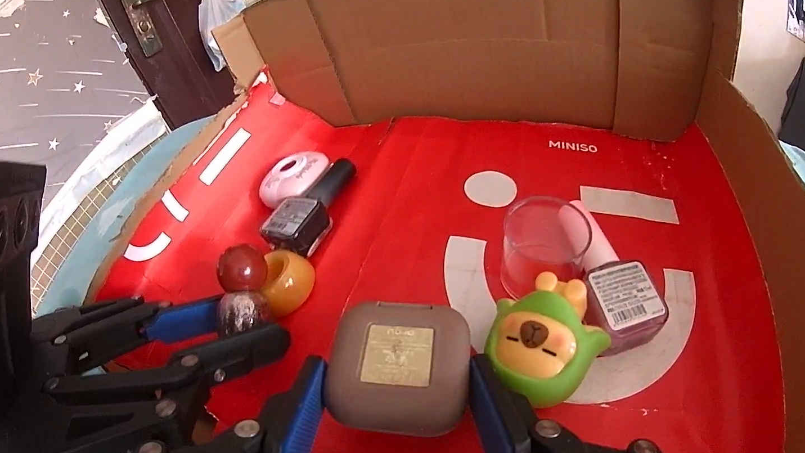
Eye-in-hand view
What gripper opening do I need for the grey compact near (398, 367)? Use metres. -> About 0.046 metres across.
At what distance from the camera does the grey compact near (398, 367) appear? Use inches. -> About 4.3 inches from the camera.
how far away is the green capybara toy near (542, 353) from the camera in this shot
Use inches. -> Depth: 4.1 inches.
